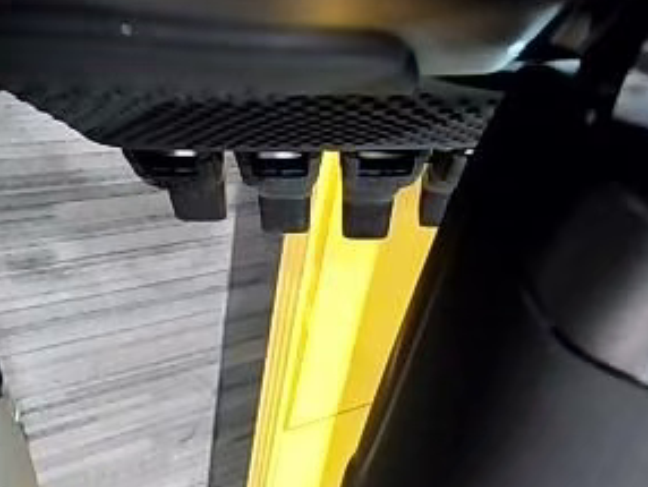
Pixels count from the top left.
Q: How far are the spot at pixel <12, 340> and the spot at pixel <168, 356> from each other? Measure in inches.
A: 8.2 in
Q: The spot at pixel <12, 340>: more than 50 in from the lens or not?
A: no
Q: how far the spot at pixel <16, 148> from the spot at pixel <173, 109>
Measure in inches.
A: 25.7 in
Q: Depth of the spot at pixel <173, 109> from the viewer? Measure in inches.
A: 3.4 in
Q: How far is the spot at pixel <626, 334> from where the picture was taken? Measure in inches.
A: 1.9 in
